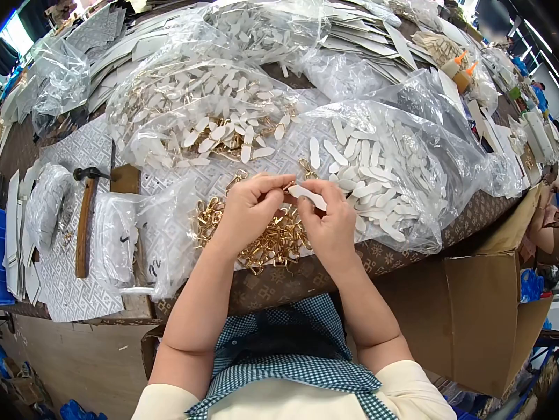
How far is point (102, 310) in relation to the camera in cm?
27.1

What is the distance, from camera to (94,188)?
0.34m

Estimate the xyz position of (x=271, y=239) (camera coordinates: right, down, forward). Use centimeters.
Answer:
(-1.3, 4.8, 34.4)

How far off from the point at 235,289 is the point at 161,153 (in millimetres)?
280

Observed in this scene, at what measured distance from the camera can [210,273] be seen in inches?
10.07

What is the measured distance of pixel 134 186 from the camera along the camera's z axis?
13.59 inches

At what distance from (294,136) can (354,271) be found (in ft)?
0.89

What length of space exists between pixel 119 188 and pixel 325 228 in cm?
39.3

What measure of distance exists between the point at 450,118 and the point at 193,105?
2.109 ft

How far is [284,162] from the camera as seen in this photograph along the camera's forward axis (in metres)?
0.39

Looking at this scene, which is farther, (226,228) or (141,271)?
(141,271)

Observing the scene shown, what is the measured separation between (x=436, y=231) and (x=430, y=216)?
0.03 meters

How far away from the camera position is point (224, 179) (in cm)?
37.2

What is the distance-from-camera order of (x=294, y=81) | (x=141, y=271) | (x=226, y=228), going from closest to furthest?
(x=226, y=228) < (x=141, y=271) < (x=294, y=81)

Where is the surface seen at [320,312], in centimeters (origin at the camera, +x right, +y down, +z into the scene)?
(9.9, 24.7, 46.9)

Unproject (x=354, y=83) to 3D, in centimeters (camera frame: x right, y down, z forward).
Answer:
(16.7, -28.1, 39.8)

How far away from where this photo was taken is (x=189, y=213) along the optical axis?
0.35 m

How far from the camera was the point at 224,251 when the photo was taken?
0.26 m

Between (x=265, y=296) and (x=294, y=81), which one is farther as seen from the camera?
(x=294, y=81)

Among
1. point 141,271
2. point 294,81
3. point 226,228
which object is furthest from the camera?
point 294,81

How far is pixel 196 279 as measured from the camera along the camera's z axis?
0.850ft

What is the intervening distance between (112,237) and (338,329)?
1.684 feet
